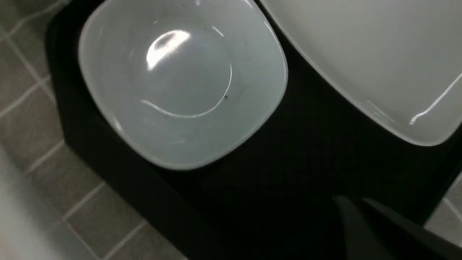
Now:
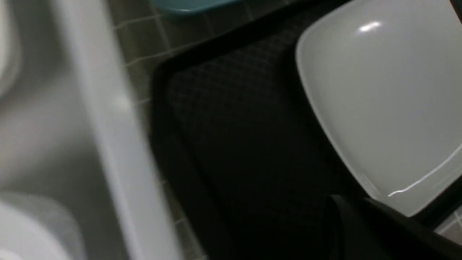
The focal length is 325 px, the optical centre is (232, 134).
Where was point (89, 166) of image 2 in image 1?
[24, 165]
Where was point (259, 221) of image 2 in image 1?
[253, 186]
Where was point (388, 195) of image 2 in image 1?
[409, 122]
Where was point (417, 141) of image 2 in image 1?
[438, 45]
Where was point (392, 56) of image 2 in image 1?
out of view
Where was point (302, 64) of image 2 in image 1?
out of view
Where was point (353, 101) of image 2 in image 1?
[348, 10]
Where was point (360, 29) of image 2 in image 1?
out of view
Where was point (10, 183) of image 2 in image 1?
out of view
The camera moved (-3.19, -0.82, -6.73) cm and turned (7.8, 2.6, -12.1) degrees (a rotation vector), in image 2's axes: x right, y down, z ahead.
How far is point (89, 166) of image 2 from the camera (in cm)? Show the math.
Match in image 1: (24, 165)
Lens distortion: small
Corrected for the turn = (24, 165) rotated by (-7.8, -2.6, 12.1) degrees = (-7, 163)
Shift in x = -7 - 89 = -96 px
Pixels from centre = -7 - 232 = -239 px
Depth = (focal length * move right - pixels from centre * move ahead) / shift = (325 * (-3.19) - (-239) * (-6.73)) / (-96) = (-1036.75 - 1608.47) / (-96) = -2645.22 / (-96) = 27.6 cm
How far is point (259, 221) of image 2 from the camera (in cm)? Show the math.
Match in image 1: (253, 186)
Lens distortion: small
Corrected for the turn = (253, 186) rotated by (-7.8, -2.6, 12.1) degrees = (222, 234)
Shift in x = 222 - 259 = -37 px
Pixels from centre = 222 - 232 = -10 px
Depth = (focal length * move right - pixels from centre * move ahead) / shift = (325 * (-3.19) - (-10) * (-6.73)) / (-37) = (-1036.75 - 67.3) / (-37) = -1104.05 / (-37) = 29.8 cm
